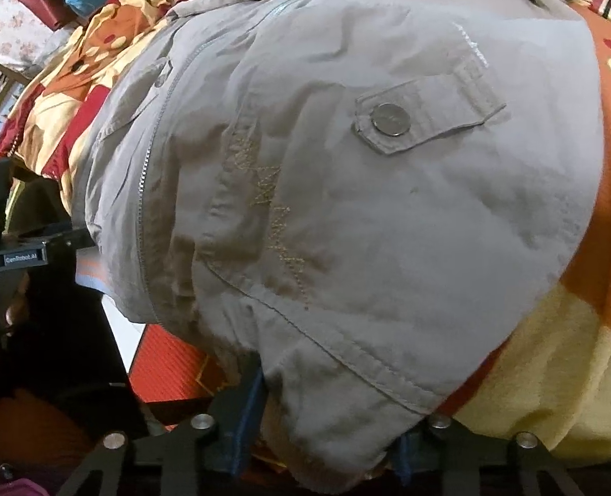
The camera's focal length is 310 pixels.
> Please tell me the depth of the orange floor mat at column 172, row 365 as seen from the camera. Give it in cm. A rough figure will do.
Roughly 69 centimetres.
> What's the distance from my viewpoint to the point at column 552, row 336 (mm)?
Estimated at 91 millimetres.
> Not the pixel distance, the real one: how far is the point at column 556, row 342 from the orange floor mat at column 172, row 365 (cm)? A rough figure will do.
79 centimetres or so.
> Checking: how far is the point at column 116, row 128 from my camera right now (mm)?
It's roughly 238 millimetres from the lens.
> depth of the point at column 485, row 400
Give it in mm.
Maybe 96 millimetres.
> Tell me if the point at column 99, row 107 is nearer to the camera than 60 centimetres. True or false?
True.
